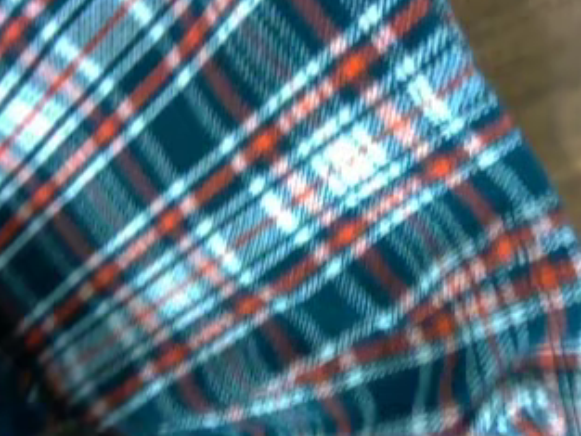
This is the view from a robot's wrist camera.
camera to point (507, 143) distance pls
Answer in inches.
6.2 inches.
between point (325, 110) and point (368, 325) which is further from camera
Point (368, 325).
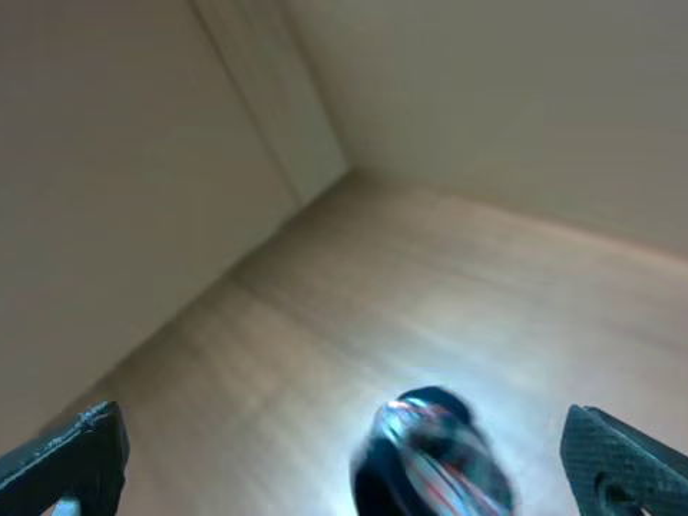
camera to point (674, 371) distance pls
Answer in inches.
14.0 inches.
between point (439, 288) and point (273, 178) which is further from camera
Point (273, 178).
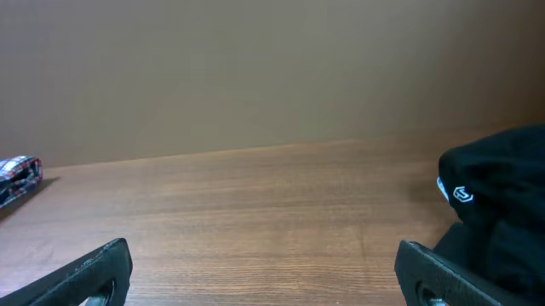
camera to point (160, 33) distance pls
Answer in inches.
21.3 inches.
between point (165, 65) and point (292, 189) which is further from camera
Point (165, 65).
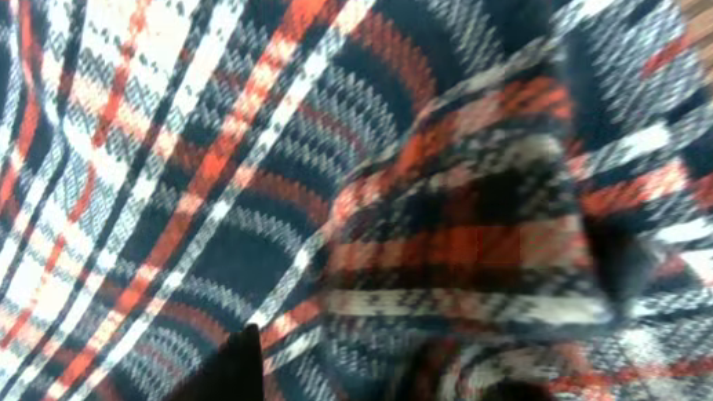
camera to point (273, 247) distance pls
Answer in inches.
3.7 inches.
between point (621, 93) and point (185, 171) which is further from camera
Point (185, 171).
